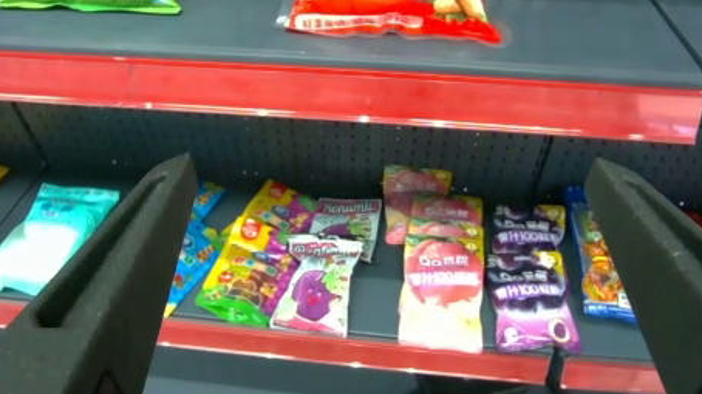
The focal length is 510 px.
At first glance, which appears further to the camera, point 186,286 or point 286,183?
point 286,183

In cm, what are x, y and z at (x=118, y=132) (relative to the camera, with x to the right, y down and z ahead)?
(-39.8, -11.1, 87.1)

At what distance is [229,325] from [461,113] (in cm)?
45.0

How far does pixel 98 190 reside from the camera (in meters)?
0.842

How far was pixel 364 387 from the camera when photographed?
1.012 metres

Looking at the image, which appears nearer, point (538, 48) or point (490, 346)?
point (538, 48)

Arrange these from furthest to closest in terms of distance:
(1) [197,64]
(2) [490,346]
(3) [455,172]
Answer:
(3) [455,172]
(2) [490,346]
(1) [197,64]

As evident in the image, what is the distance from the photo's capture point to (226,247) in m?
0.757

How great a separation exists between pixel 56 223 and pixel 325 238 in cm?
41.4

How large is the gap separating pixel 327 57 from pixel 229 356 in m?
0.819

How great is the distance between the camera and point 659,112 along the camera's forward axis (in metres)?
0.380

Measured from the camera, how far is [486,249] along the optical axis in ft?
2.546

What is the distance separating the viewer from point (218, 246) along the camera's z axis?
0.773 m

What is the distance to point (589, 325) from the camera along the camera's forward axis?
68.5cm

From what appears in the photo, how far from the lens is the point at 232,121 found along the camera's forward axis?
2.717ft

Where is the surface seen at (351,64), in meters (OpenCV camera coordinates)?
(0.000, -0.101, 0.388)

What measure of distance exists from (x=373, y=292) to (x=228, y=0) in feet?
1.431

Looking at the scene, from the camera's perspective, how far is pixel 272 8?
1.513 feet

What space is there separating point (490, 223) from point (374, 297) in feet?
0.760

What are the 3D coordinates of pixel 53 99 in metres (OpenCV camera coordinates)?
(-0.244, -0.080, 0.418)

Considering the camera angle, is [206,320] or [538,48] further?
[206,320]

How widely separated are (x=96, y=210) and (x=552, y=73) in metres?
0.700

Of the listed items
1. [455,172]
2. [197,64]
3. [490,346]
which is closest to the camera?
[197,64]
